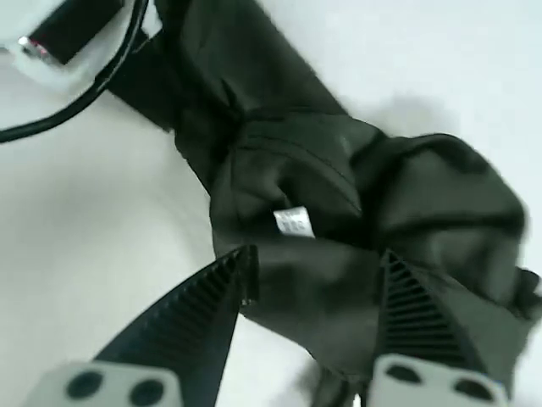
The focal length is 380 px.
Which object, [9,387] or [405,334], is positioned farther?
[9,387]

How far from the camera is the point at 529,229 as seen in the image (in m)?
0.23

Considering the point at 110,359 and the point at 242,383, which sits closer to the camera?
the point at 110,359

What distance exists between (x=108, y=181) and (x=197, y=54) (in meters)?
0.08

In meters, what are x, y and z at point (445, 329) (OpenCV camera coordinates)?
(0.039, 0.029, 0.090)

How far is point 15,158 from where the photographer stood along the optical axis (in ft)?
0.60

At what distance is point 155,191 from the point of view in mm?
194

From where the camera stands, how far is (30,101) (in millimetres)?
182

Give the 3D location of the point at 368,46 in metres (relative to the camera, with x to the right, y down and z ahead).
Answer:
(0.047, -0.083, 0.203)

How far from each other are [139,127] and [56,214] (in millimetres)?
59

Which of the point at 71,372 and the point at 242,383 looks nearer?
the point at 71,372

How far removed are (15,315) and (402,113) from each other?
22.5cm

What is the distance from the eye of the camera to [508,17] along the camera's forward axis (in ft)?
0.70

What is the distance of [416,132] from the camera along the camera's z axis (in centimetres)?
21.0

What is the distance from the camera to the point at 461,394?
0.07 m

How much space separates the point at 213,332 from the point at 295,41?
15.5 centimetres

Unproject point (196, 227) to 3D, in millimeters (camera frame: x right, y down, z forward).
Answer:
(-43, 12, 199)

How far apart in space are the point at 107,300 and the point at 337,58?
172 mm

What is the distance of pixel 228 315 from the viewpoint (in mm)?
110

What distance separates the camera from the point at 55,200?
0.19 meters

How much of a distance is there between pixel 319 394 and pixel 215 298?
14.2 centimetres
